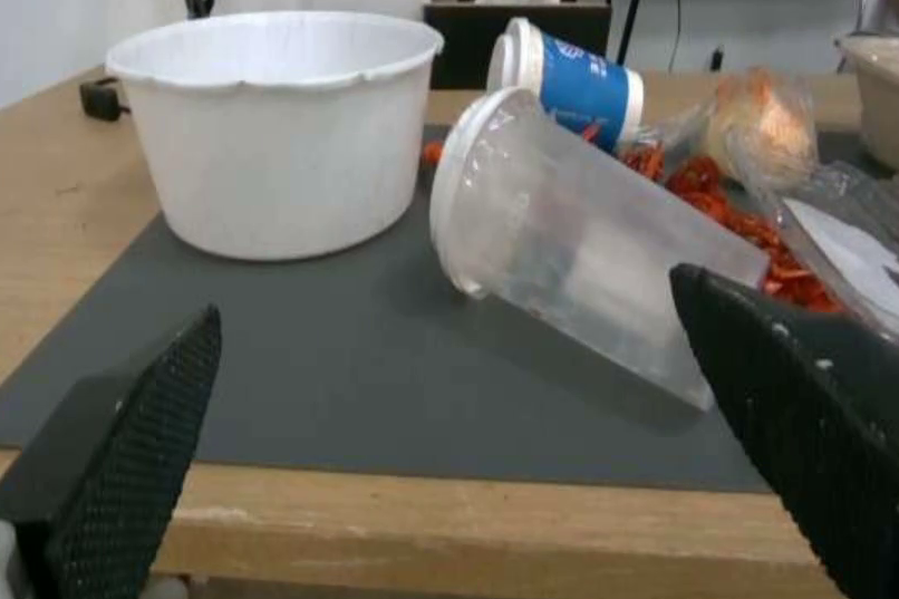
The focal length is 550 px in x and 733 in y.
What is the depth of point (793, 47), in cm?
261.3
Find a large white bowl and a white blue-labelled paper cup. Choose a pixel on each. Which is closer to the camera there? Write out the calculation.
Large white bowl: at (280, 119), depth: about 29.7 cm
White blue-labelled paper cup: at (585, 89), depth: about 45.4 cm
Compare the depths: 29.7 < 45.4
Closer: large white bowl
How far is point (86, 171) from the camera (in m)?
0.476
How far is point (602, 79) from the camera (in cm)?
45.9
